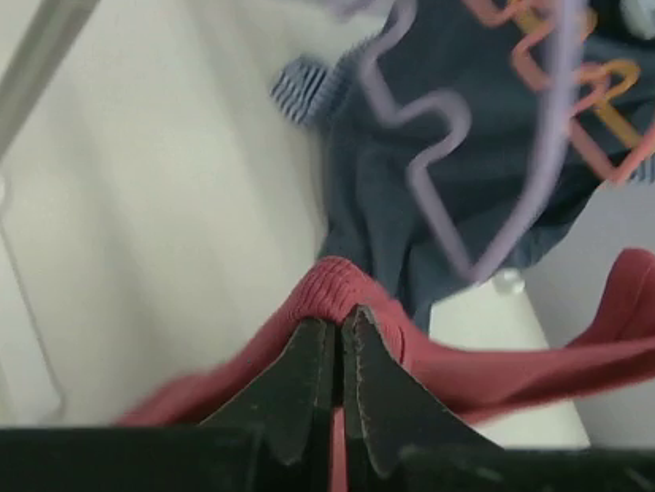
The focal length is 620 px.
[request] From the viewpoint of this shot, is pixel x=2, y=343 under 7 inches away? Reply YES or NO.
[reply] NO
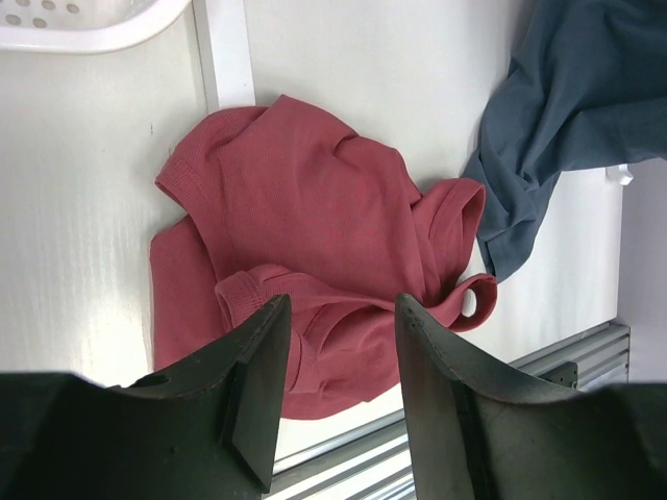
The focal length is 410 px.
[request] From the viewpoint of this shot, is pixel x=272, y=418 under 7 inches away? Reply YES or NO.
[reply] YES
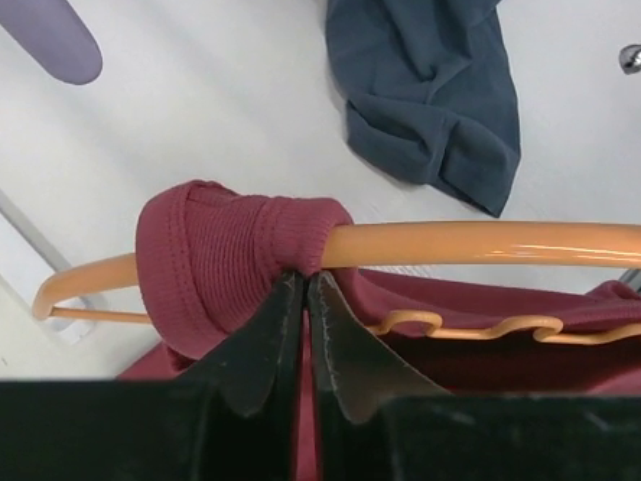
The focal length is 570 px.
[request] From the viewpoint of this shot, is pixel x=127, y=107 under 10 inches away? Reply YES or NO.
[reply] NO
